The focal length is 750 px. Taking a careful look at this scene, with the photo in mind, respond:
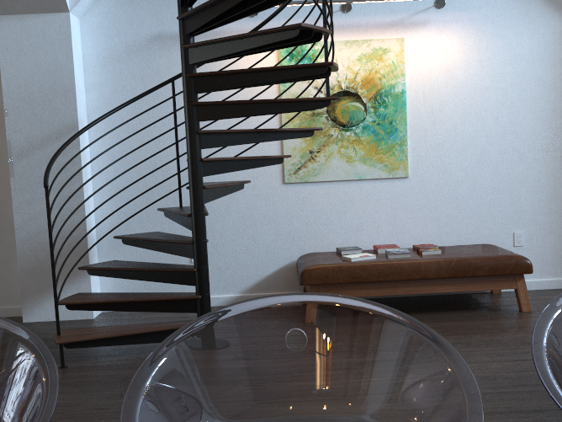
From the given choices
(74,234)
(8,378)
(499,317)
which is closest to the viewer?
(8,378)

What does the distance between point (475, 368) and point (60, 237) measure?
3666 millimetres

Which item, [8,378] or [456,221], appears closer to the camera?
[8,378]

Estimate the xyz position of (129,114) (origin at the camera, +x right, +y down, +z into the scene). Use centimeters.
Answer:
(-131, -83, 653)

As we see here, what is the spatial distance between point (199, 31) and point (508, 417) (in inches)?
119

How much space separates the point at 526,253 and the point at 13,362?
5.98 meters

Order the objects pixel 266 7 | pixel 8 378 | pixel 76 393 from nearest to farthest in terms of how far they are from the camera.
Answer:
pixel 8 378 → pixel 76 393 → pixel 266 7

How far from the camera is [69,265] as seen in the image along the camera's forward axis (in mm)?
6314

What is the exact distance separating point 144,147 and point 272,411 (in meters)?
5.49

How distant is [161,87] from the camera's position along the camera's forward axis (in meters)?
5.96

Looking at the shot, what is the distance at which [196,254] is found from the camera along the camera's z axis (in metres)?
5.09

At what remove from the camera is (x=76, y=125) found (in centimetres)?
624

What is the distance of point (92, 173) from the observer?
6.57 m

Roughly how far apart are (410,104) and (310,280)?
1907 mm

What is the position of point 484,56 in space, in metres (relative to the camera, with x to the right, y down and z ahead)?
(1.76, -1.33, 6.51)

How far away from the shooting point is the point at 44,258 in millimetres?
6309

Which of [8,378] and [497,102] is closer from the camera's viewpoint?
[8,378]

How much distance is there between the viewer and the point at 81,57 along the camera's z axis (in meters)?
6.46

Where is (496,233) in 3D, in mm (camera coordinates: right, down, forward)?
(1923, 203, 6614)

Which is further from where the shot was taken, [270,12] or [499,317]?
[270,12]

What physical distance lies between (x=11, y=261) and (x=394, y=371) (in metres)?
5.97

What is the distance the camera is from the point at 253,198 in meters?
6.58

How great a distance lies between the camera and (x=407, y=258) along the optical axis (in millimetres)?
5849
